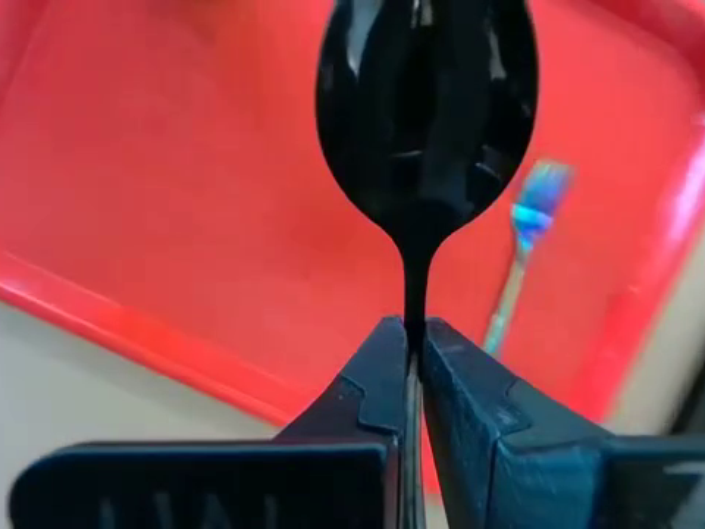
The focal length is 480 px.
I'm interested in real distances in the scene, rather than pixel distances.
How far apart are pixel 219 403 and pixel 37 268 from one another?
0.147 metres

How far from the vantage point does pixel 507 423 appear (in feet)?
0.197

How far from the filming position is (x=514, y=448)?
5.4 centimetres

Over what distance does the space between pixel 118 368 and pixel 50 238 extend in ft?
0.311

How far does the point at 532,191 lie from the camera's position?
0.315 metres

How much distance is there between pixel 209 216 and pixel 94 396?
0.144m

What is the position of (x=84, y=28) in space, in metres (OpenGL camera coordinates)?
(-0.171, 0.151, -0.313)

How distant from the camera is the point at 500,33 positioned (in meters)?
0.091

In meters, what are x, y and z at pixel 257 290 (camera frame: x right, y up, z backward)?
(-0.062, -0.017, -0.320)

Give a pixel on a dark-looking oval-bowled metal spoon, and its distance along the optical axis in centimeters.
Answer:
[428, 109], 9.3 centimeters

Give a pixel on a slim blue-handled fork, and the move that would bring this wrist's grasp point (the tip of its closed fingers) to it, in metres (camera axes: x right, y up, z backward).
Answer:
(519, 252), offset (0.097, 0.027, -0.210)

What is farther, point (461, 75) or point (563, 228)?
point (563, 228)

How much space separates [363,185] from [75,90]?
297mm

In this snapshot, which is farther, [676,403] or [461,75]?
[676,403]

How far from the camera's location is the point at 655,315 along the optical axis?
0.310m

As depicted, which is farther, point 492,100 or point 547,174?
point 547,174

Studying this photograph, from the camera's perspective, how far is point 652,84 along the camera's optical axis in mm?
310

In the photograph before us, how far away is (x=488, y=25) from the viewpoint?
0.296 ft

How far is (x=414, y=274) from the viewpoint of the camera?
0.101 meters
